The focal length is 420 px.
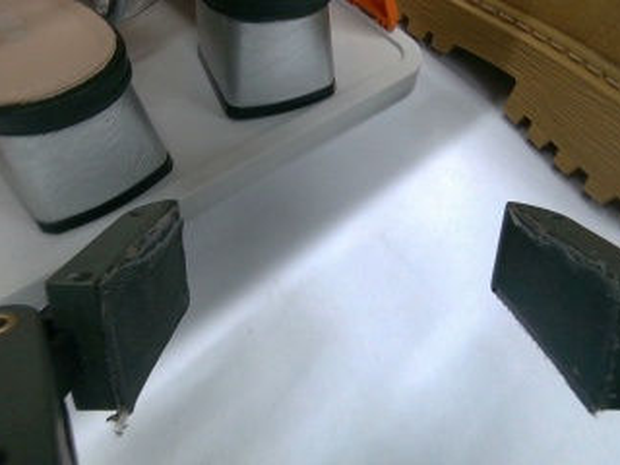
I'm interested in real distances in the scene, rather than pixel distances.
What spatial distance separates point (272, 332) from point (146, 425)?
46 millimetres

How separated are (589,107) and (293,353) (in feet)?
0.50

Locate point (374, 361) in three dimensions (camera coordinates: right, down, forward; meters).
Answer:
(0.022, 0.043, 0.140)

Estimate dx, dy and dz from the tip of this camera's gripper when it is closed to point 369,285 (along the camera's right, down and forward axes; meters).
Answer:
(0.010, 0.013, 0.041)

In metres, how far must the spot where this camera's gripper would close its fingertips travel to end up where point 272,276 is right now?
0.05

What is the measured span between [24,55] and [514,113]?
197 millimetres

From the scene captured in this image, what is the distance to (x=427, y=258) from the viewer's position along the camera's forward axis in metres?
0.16

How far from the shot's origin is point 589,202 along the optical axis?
0.19 metres

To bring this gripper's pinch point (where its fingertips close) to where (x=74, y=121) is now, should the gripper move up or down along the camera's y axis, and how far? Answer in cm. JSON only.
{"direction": "up", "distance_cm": 3.7}

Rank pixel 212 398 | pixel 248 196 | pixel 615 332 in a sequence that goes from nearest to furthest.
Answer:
pixel 615 332
pixel 212 398
pixel 248 196

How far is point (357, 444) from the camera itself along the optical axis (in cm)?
12.7

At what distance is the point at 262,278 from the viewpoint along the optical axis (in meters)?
0.15

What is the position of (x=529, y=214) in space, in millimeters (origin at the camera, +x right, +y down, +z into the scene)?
(51, -4, 96)

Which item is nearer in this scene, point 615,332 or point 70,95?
point 615,332

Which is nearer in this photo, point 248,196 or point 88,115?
point 88,115

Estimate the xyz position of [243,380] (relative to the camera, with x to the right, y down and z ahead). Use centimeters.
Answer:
(-2.1, 4.7, 13.3)

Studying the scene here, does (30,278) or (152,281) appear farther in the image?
(30,278)

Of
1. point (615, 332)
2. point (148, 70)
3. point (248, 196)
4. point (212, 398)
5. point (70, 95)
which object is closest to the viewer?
point (615, 332)

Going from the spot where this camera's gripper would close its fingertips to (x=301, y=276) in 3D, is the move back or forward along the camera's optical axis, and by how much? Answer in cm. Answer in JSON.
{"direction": "forward", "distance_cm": 4.1}

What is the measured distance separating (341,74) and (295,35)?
1.98 inches

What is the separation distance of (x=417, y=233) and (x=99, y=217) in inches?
4.67

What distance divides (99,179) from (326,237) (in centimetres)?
8.2

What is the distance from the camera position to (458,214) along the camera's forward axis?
0.17m

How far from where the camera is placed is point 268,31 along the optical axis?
0.481 ft

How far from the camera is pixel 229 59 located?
0.513 feet

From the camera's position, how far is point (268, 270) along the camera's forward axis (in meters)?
0.15

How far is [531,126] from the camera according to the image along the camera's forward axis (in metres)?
0.19
